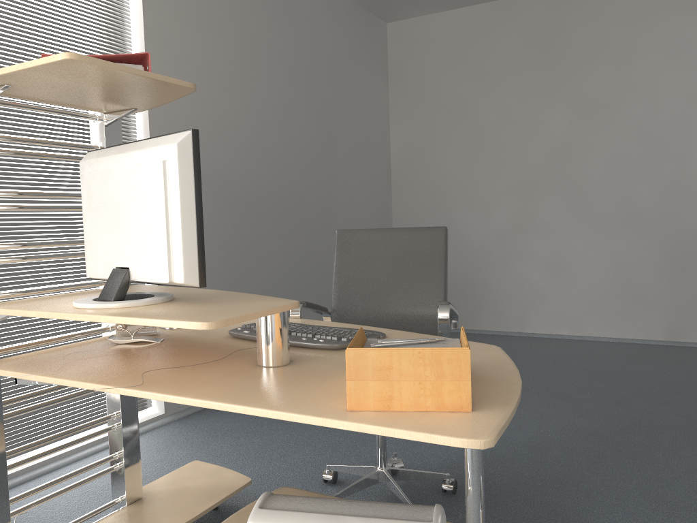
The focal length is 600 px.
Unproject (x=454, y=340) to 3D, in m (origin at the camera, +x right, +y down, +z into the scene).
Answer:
(0.24, 0.18, 1.36)

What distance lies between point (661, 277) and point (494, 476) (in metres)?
3.15

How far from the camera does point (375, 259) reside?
2.55 metres

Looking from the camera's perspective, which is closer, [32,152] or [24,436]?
[32,152]

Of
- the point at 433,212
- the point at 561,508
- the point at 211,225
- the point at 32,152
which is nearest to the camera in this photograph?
the point at 32,152

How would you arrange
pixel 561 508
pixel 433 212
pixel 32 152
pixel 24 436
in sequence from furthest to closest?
1. pixel 433 212
2. pixel 24 436
3. pixel 561 508
4. pixel 32 152

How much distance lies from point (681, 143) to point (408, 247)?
11.0 feet

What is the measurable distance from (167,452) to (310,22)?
10.9 ft

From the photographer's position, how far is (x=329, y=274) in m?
4.92

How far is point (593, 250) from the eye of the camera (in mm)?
5118

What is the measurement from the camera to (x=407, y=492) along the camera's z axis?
7.85 ft

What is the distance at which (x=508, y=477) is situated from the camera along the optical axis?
2505mm

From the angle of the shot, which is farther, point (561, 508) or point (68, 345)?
point (561, 508)

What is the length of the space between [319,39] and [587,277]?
2980 mm

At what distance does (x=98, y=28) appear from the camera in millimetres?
3047

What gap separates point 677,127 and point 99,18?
4.21 metres

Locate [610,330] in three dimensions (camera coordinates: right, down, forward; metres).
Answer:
(2.21, 0.58, 5.10)

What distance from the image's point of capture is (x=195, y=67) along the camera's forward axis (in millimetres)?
3557

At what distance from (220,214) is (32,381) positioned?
230cm

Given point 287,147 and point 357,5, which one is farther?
point 357,5

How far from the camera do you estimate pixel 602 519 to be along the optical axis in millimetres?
2129

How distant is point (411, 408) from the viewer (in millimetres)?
1095

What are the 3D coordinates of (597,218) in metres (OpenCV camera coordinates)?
(2.10, -0.36, 5.08)
